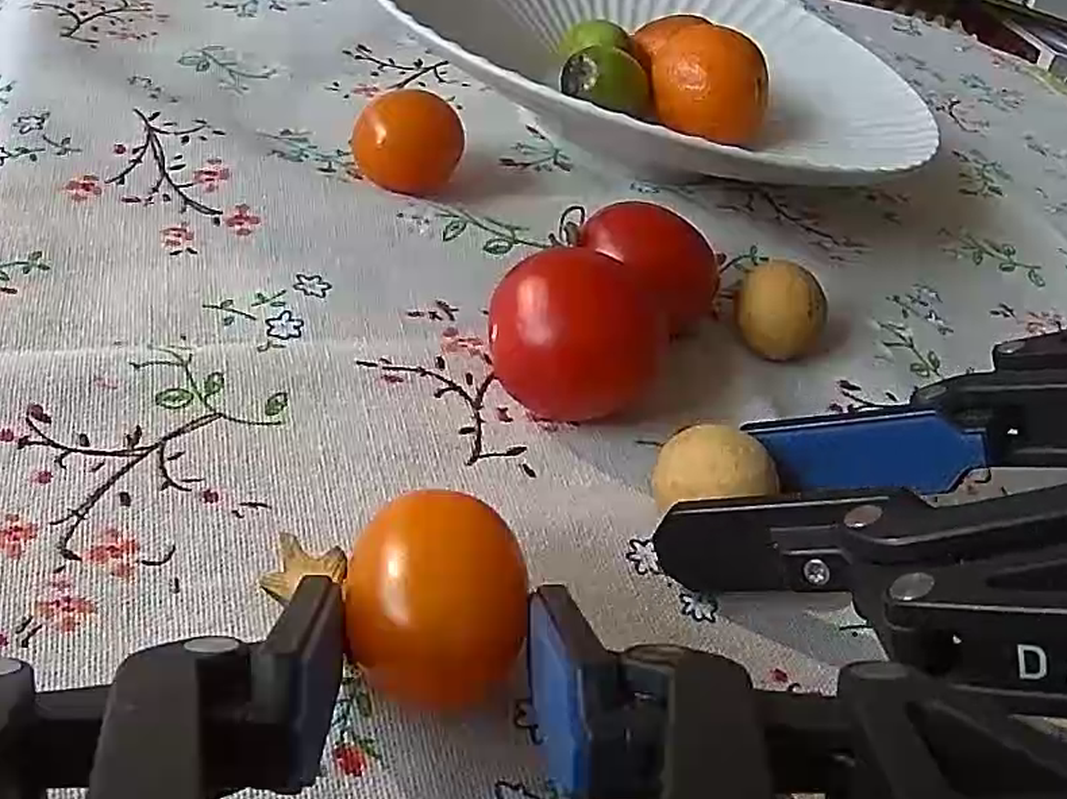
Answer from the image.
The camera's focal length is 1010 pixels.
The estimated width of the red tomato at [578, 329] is 0.04 m.
